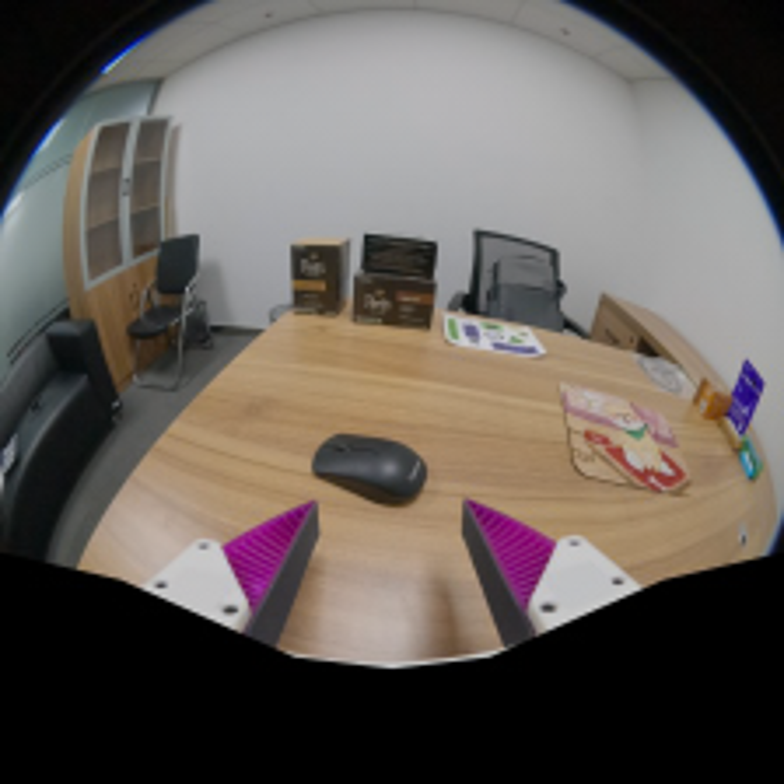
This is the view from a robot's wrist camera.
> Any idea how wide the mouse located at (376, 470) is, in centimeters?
About 5.2 centimeters.
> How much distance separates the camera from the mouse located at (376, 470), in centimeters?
26.4 centimeters, roughly.
